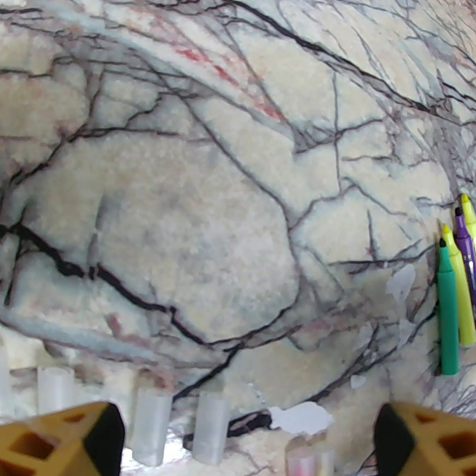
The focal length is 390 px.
Q1. How far do I shift left or right to line up with the yellow marker @ x=467, y=334?
Options: 8 inches left | 8 inches right
A1. 8 inches right

Q2. In this picture, the purple marker @ x=462, y=236 is left of the gripper or right?
Options: left | right
A2. right

Q3. How far back from the lens is the yellow marker @ x=467, y=334?
Options: 7 inches | 12 inches
A3. 12 inches

Q4. How deep is the pen cap @ x=301, y=460 relative to the fingertips, in the gripper's pointing direction?
Options: 3 inches | 2 inches | 1 inch
A4. 2 inches

Q5. the move, not forward, that aims the claw at the pen cap @ x=301, y=460?
Options: 1 inch right, then 5 inches up | 1 inch left, then 5 inches down | 1 inch left, then 5 inches up | 1 inch right, then 5 inches down
A5. 1 inch right, then 5 inches down

Q6. Estimate how far from the lens the purple marker @ x=462, y=236 is.
Options: 7 inches | 19 inches | 4 inches | 11 inches
A6. 11 inches

